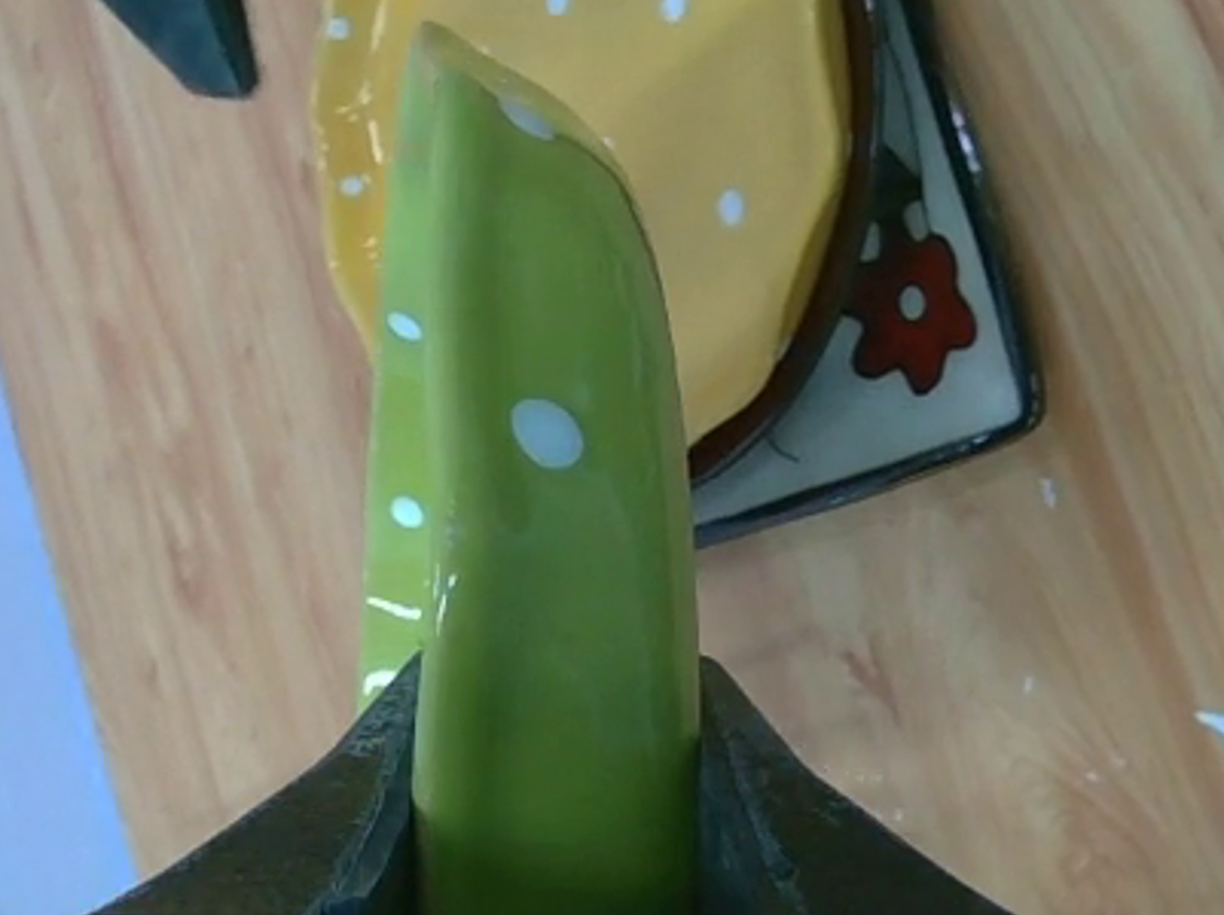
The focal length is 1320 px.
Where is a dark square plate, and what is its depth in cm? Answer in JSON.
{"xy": [926, 367], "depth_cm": 30.2}
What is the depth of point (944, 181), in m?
0.289
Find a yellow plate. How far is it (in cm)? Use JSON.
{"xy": [602, 47], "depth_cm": 33.1}
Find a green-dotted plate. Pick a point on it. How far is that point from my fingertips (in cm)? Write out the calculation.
Where the fingertips would meet: at (567, 671), depth ~ 14.9 cm
Green-dotted plate: at (547, 562), depth ~ 10.7 cm
Ahead = object depth - fingertip depth = 10.7 - 14.9 = -4.2 cm
Right of the fingertips ~ -0.1 cm
Down from the fingertips ~ -1.4 cm
Straight-line distance = sqrt(ahead**2 + right**2 + down**2) = sqrt((-4.2)**2 + (-0.1)**2 + (-1.4)**2) = 4.4 cm
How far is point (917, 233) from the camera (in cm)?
29.9
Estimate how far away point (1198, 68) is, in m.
0.267
